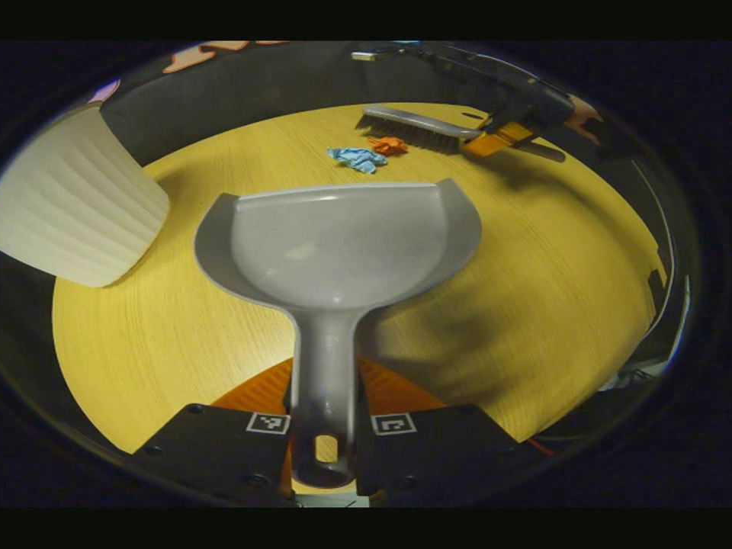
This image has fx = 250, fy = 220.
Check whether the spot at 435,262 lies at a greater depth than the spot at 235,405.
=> yes
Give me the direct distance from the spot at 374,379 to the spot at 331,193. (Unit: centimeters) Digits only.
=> 19.3
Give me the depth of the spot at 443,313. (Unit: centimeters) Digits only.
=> 18.4
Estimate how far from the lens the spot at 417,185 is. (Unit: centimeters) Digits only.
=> 23.4
